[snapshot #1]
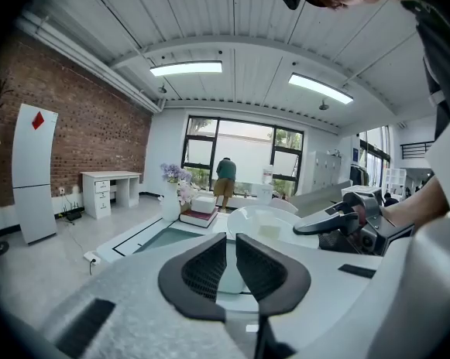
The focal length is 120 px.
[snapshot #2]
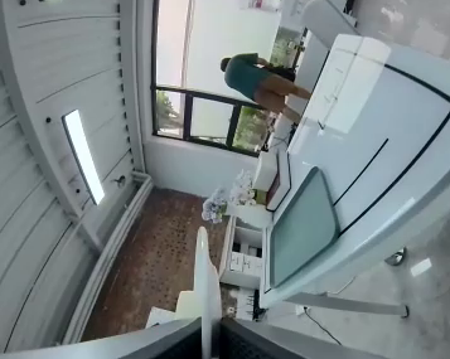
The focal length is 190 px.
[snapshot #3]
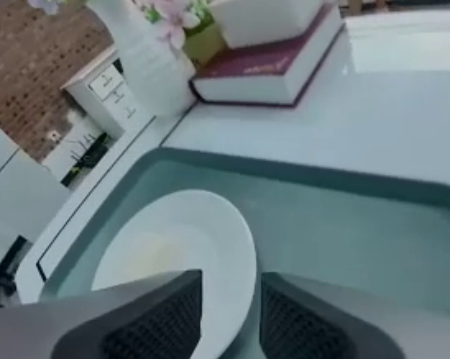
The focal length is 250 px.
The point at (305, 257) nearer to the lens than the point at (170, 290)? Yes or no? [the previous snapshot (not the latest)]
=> yes
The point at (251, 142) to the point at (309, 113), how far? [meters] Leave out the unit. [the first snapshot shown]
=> 1.84
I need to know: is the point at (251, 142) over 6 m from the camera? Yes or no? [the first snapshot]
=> no
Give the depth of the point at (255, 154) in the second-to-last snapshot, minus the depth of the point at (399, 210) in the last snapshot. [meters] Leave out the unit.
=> 3.58
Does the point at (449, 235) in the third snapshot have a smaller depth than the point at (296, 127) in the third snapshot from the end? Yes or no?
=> yes
